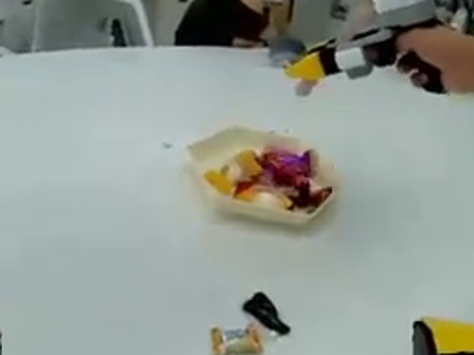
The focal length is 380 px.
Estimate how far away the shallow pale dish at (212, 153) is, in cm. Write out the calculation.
Physical size ≈ 21.0 cm
Edge pixels: (193, 161), (342, 192)
Apparent size = √((342 - 193)² + (192 - 161)²) = 152 px
Depth = focal length × physical size / apparent size = 380 × 21.0 / 152 = 52.5 cm
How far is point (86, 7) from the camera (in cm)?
147.1
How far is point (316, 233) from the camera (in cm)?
43.4
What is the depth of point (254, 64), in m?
1.05
